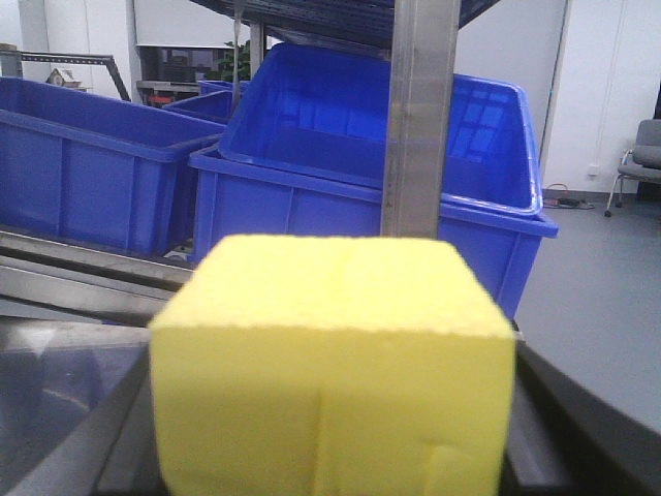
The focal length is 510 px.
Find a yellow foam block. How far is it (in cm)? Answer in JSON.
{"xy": [331, 363], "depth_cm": 7.1}
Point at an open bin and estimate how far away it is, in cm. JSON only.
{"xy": [363, 144], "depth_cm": 94.8}
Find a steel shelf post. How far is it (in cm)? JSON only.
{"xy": [417, 115], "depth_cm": 45.2}
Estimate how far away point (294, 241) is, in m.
0.10
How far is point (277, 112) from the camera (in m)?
0.92
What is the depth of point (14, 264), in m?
0.65
